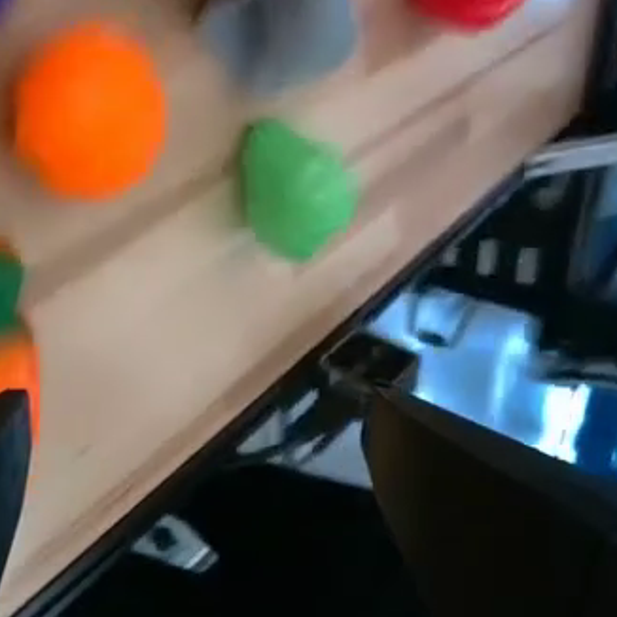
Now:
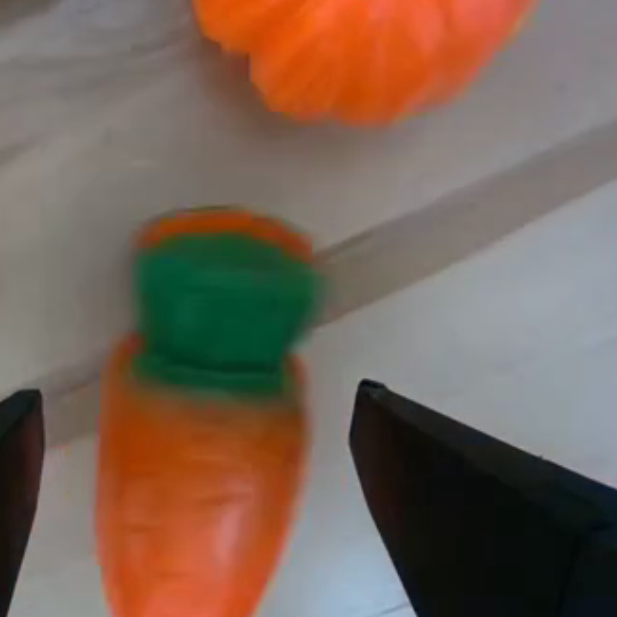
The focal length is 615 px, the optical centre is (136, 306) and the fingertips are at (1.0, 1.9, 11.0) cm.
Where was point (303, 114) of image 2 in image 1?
[63, 192]
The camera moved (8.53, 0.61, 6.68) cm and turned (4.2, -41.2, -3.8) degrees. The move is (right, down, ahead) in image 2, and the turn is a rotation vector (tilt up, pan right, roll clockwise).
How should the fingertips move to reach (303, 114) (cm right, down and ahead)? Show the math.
Match in image 1: (63, 192)
Lens distortion: small
With the camera's turn undone = (63, 192) rotated by (-4.2, 41.2, 3.8) degrees = (564, 233)
Shift in x = 564 − 303 = 261 px
Pixels from centre = 564 − 136 = 428 px
Depth = (focal length × move right − pixels from centre × move ahead) ÷ shift = (615 × 8.53 − 428 × 6.68) ÷ 261 = (5245.95 − 2859.04) ÷ 261 = 2386.91 ÷ 261 = 9.1 cm
Right of the camera = (x − centre x) × depth ÷ focal length = (303 − 136) × 9.1 ÷ 615 = 2.5 cm
Down from the camera = (y − centre y) × depth ÷ focal length = (114 − 306) × 9.1 ÷ 615 = -2.8 cm
Offset = (right, down, depth) − fingertips = (2.5, -2.8, 9.1) − (1.0, 1.9, 11.0) = (1.5, -4.7, -1.9) cm
Between the fingers? no
